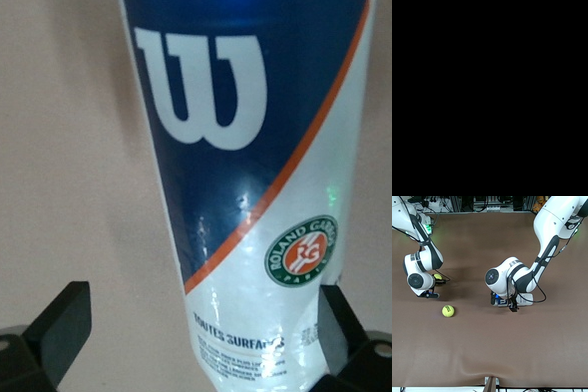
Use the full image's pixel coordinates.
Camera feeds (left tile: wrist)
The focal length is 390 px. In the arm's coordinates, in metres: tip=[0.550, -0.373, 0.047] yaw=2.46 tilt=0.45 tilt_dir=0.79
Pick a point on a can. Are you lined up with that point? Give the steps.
Can: pixel (251, 147)
Spot straight below the gripper: (204, 308)
Offset right in the image: about 0.020 m
Offset up in the image: about 0.088 m
Image right, in the arm's axes = (cos(yaw), sin(yaw)) = (cos(2.46), sin(2.46)) = (-0.777, 0.630)
Image up, in the arm's axes = (-sin(yaw), cos(yaw)) = (-0.630, -0.777)
Move = offset right * image right + offset up * image up = 0.020 * (-0.777, 0.630) + 0.088 * (-0.630, -0.777) = (-0.071, -0.056) m
Target = tip + move = (0.550, -0.373) + (-0.071, -0.056) = (0.479, -0.429) m
Length of the move = sqrt((-0.071)^2 + (-0.056)^2) = 0.090 m
Lined up (within 0.02 m)? 0.090 >= 0.02, so no
